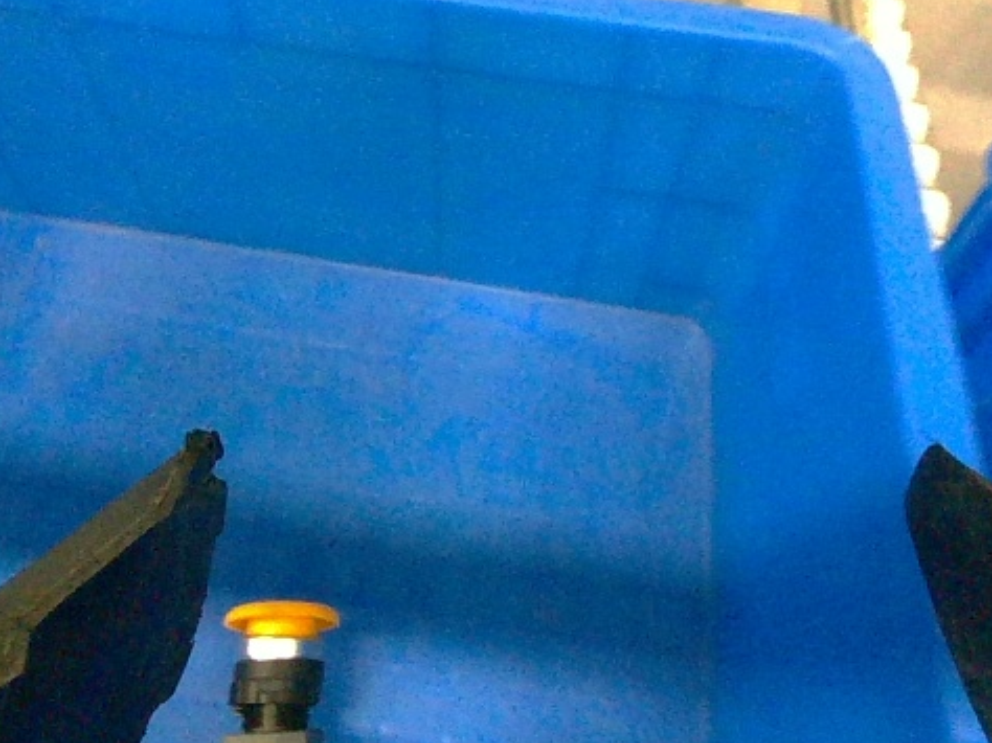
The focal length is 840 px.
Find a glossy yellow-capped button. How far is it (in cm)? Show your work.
Pixel: (273, 618)
Endpoints: (224, 620), (340, 620)
Span in the image = 340 - 224 = 116 px
Actual span ≈ 3.8 cm
Distance from the camera = focal length * actual span / span in the image = 840 * 3.8 / 116 = 27.5 cm
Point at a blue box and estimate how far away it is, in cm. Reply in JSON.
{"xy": [538, 287], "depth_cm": 39.5}
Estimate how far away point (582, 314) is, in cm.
39.3
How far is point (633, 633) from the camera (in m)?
0.315
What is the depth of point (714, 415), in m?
0.363
